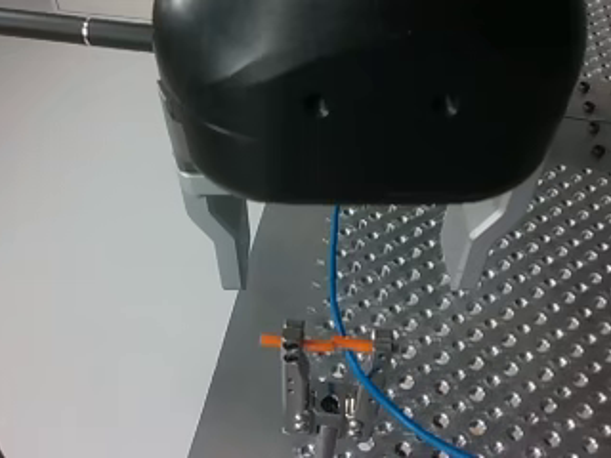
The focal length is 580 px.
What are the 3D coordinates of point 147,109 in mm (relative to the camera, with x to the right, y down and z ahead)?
(-142, -108, 529)

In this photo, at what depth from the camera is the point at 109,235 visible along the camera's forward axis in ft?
1.378

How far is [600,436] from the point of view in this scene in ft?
1.042

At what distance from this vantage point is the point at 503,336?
1.180 feet

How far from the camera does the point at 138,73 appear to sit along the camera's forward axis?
563mm

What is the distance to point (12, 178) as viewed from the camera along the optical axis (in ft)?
1.493

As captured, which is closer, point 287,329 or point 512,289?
point 287,329

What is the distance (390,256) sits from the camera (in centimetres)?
39.9

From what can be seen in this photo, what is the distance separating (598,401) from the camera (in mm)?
335

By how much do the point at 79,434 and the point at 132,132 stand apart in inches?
10.86

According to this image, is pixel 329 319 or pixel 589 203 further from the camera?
pixel 589 203

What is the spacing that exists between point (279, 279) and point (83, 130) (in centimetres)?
24.1

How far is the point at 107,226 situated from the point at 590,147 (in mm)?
389

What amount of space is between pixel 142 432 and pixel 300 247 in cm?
15.8

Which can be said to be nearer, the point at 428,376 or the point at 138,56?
the point at 428,376

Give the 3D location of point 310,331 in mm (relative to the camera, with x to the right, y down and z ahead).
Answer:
(3, 64, 360)

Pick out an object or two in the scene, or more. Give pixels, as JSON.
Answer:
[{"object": "small metal clip post", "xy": [329, 392]}]

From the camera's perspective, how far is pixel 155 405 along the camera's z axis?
32.7 centimetres
